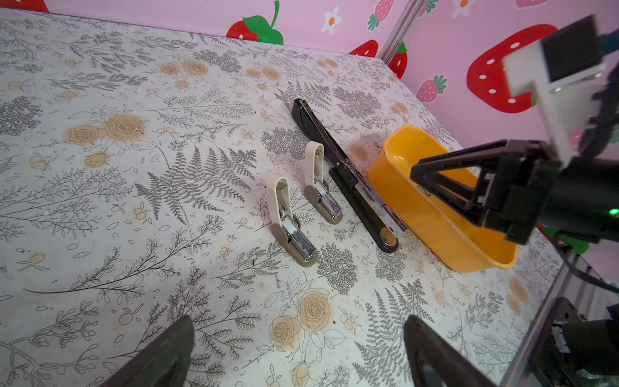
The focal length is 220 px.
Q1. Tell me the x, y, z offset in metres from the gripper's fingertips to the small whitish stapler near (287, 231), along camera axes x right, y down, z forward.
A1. (-0.016, -0.019, 0.162)

